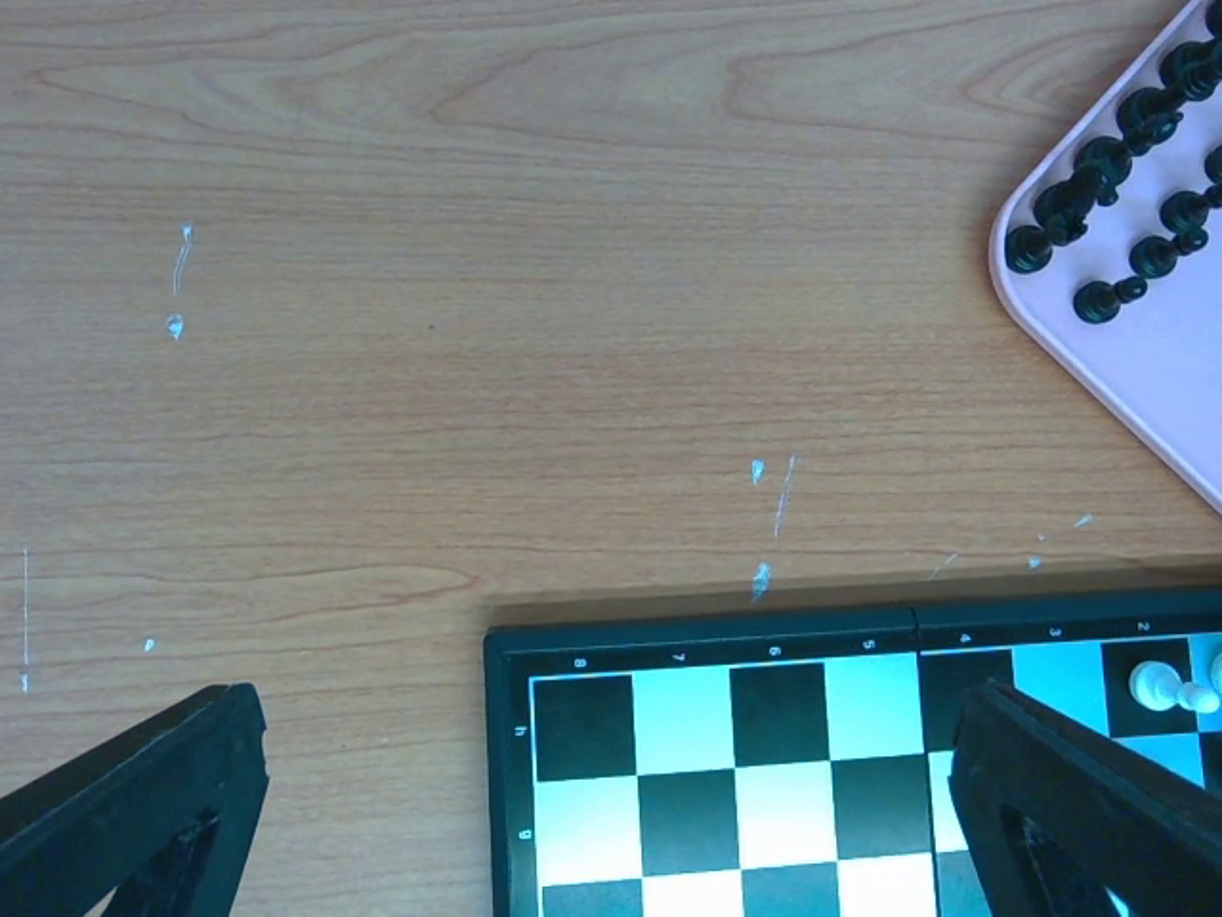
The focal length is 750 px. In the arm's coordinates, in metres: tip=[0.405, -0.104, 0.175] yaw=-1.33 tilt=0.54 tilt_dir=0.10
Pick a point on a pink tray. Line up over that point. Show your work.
Pink tray: pixel (1152, 363)
Where the gripper would land: (571, 614)
Error right in the picture ≈ 0.213 m
Error up in the picture ≈ 0.089 m
Picture right, in the arm's axes = (cos(yaw), sin(yaw)) = (cos(-1.33), sin(-1.33)) = (0.238, -0.971)
Picture up, in the arm's axes = (-sin(yaw), cos(yaw)) = (0.971, 0.238)
Move = error right × picture right + error up × picture up = 0.213 × (0.238, -0.971) + 0.089 × (0.971, 0.238) = (0.137, -0.186) m
New position = tip + move = (0.405, -0.104) + (0.137, -0.186) = (0.542, -0.290) m
Distance to move = √(0.137² + (-0.186)²) = 0.231 m
Lined up before moving (within 0.02 m)? 0.231 ≥ 0.02, so no
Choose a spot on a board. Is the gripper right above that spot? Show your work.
Board: pixel (722, 765)
Where the gripper would land: (571, 614)
Error right in the picture ≈ 0.048 m
Error up in the picture ≈ -0.047 m
Picture right, in the arm's axes = (cos(yaw), sin(yaw)) = (cos(-1.33), sin(-1.33)) = (0.238, -0.971)
Picture up, in the arm's axes = (-sin(yaw), cos(yaw)) = (0.971, 0.238)
Move = error right × picture right + error up × picture up = 0.048 × (0.238, -0.971) + (-0.047) × (0.971, 0.238) = (-0.034, -0.058) m
New position = tip + move = (0.405, -0.104) + (-0.034, -0.058) = (0.371, -0.162) m
Distance to move = √((-0.034)² + (-0.058)²) = 0.067 m
Lined up (within 0.02 m)? 0.067 ≥ 0.02, so no
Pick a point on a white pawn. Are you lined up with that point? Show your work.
White pawn: pixel (1156, 686)
Where the gripper would land: (571, 614)
Error right in the picture ≈ 0.192 m
Error up in the picture ≈ -0.023 m
Picture right, in the arm's axes = (cos(yaw), sin(yaw)) = (cos(-1.33), sin(-1.33)) = (0.238, -0.971)
Picture up, in the arm's axes = (-sin(yaw), cos(yaw)) = (0.971, 0.238)
Move = error right × picture right + error up × picture up = 0.192 × (0.238, -0.971) + (-0.023) × (0.971, 0.238) = (0.023, -0.192) m
New position = tip + move = (0.405, -0.104) + (0.023, -0.192) = (0.428, -0.296) m
Distance to move = √(0.023² + (-0.192)²) = 0.193 m
Lined up (within 0.02 m)? 0.193 ≥ 0.02, so no
